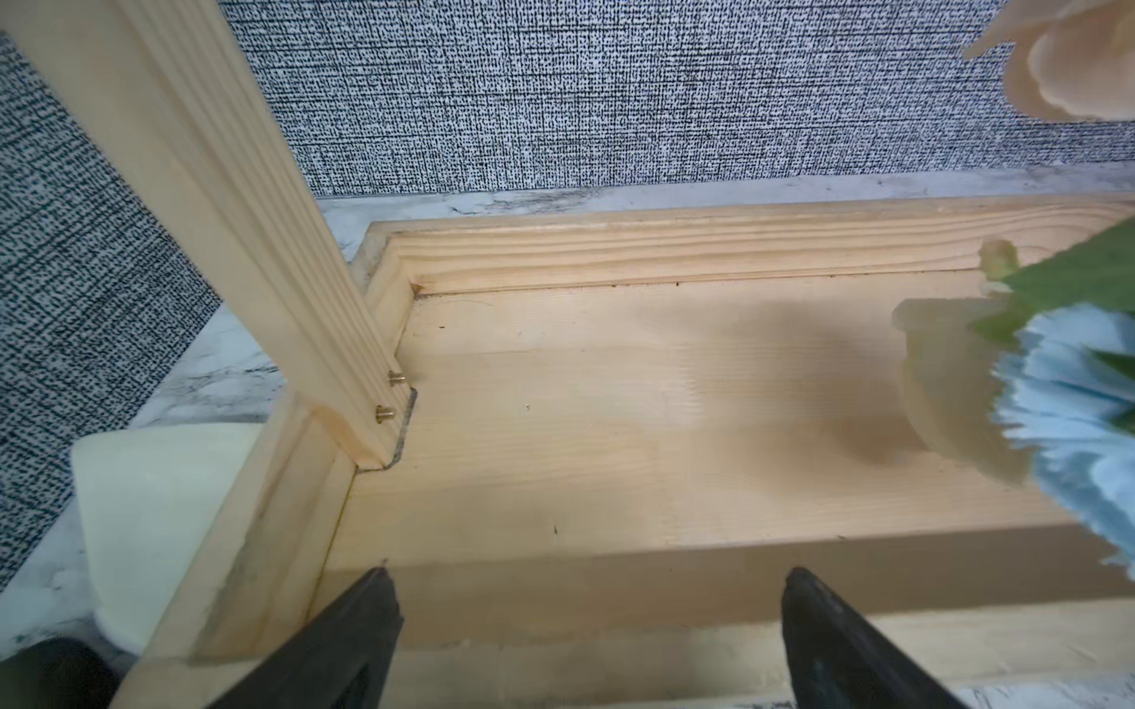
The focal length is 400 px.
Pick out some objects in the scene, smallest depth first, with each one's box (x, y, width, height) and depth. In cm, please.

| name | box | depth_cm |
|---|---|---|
| white plastic container | [71, 423, 191, 231] | 15.0 |
| wooden tray | [117, 195, 1018, 512] | 19.9 |

